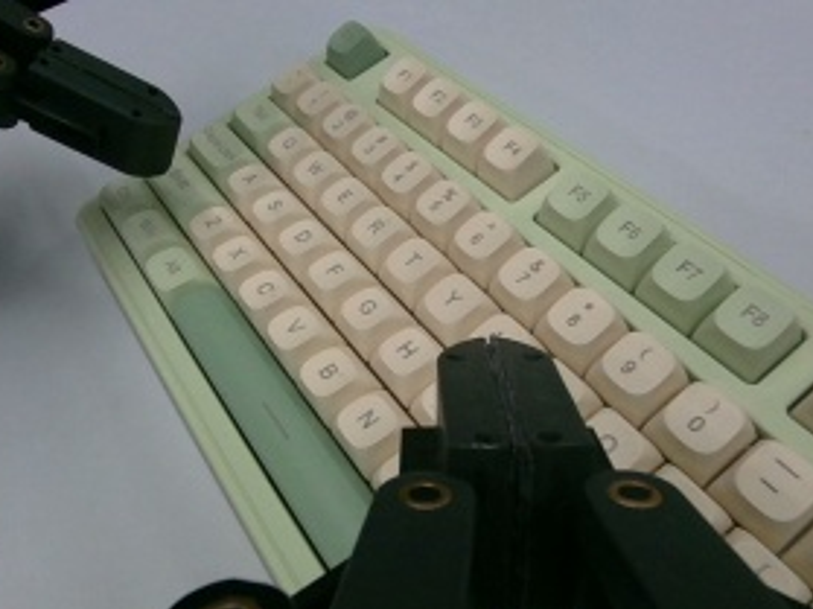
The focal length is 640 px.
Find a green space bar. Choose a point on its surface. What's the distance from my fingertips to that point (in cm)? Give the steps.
Where the fingertips would meet: pixel (483, 386), depth ≈ 11.2 cm
Green space bar: pixel (307, 464), depth ≈ 15.4 cm
Forward = object depth − fingertip depth = 15.4 − 11.2 = 4.2 cm
Right of the fingertips ≈ -3.9 cm
Down from the fingertips ≈ 2.2 cm
Total distance = √(forward² + right² + down²) = √(4.2² + (-3.9)² + 2.2²) = 6.1 cm
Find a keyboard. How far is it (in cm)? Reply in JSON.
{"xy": [371, 225], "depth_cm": 19.3}
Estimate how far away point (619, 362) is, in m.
0.149
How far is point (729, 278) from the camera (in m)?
0.153
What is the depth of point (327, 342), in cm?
17.3
